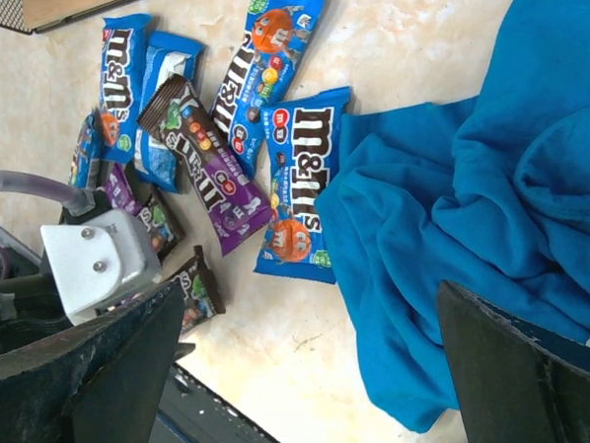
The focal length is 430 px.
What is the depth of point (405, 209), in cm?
21.5
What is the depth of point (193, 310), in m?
0.366
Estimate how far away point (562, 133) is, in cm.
18.6
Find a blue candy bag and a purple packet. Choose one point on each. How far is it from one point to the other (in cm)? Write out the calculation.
Blue candy bag: at (284, 11), depth ≈ 29.1 cm
Purple packet: at (177, 121), depth ≈ 33.6 cm
Offset in the image plane ≈ 11.0 cm
Depth offset = 33.6 - 29.1 = 4.5 cm
Total distance = √(offset in the image plane² + depth offset²) = √(11.0² + 4.5²) = 11.9 cm
